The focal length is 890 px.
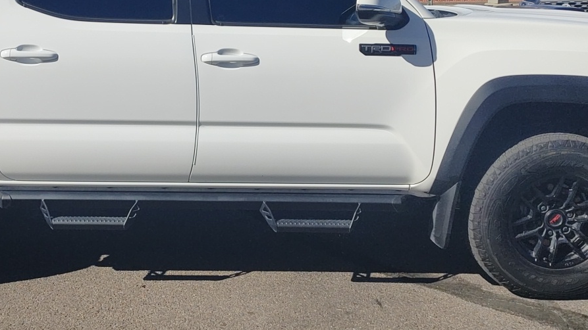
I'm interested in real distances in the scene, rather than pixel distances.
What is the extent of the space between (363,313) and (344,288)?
1.17 feet

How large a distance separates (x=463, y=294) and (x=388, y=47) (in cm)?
141

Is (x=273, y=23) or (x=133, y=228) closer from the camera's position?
(x=273, y=23)

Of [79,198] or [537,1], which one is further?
[537,1]

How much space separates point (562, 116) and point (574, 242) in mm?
671

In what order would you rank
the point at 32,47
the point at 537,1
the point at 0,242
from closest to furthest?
the point at 32,47
the point at 0,242
the point at 537,1

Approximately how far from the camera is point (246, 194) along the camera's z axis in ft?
15.3

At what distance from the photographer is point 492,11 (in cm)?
543

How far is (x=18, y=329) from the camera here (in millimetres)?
4197

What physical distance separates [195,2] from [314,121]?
2.82 ft

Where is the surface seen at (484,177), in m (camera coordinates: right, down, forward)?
(0.97, 0.06, 4.79)

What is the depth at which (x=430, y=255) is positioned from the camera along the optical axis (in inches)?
221

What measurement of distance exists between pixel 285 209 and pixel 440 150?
84cm

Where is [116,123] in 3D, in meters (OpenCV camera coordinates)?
(-0.90, -0.21, 4.45)

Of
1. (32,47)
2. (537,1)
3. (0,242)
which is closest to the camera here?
(32,47)

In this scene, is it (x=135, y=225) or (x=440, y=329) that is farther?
(x=135, y=225)

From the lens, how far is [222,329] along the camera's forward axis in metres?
4.34

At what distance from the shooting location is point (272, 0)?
4.60 meters

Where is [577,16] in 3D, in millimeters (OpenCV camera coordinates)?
(1645, -879, 5433)

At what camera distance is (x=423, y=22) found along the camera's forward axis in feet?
15.4

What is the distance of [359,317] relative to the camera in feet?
15.0

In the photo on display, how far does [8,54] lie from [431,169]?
2230 millimetres

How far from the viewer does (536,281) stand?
4862mm
